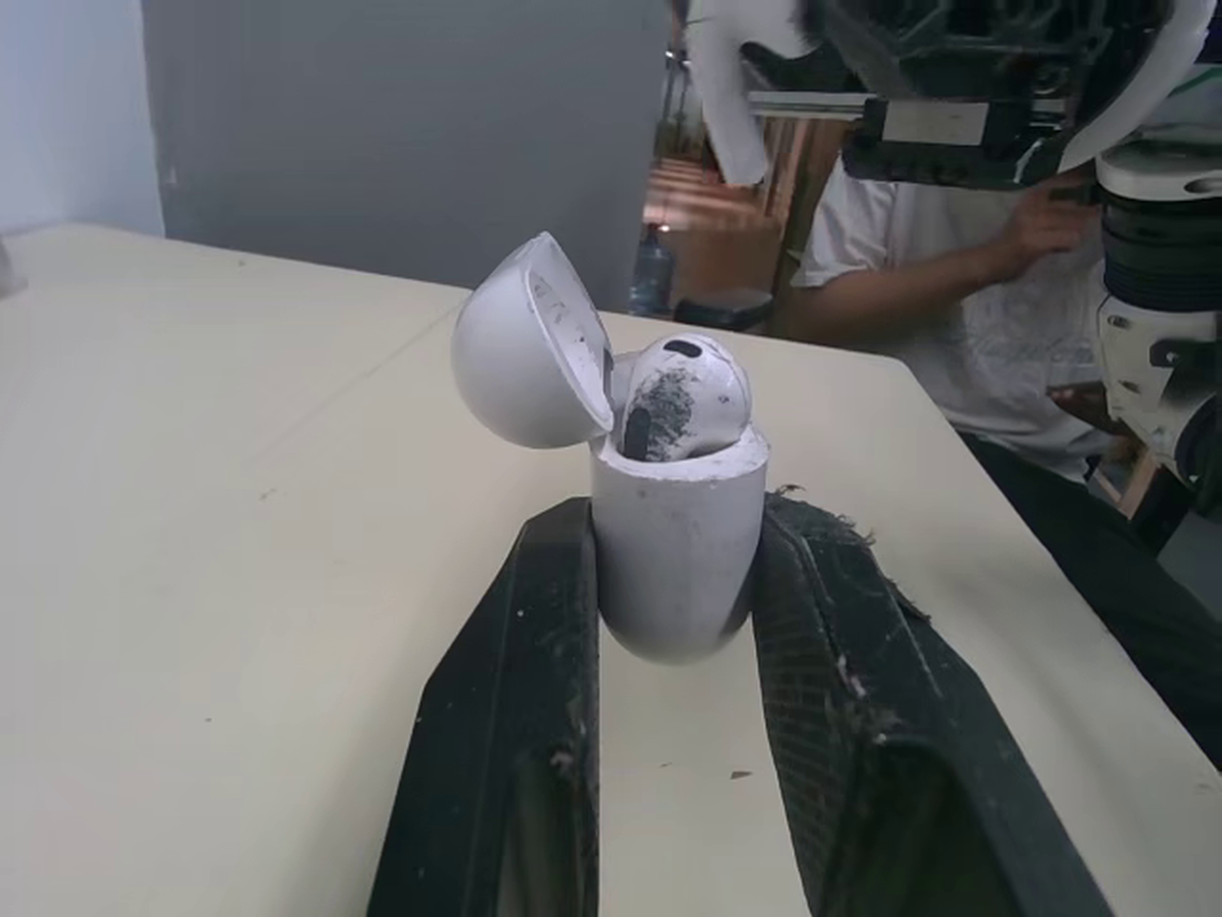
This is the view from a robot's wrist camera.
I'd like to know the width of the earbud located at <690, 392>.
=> 13 millimeters
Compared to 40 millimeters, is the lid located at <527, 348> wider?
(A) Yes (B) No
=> B
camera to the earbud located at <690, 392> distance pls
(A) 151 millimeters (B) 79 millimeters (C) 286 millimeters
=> B
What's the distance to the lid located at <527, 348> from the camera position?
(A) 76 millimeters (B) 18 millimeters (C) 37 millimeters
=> A
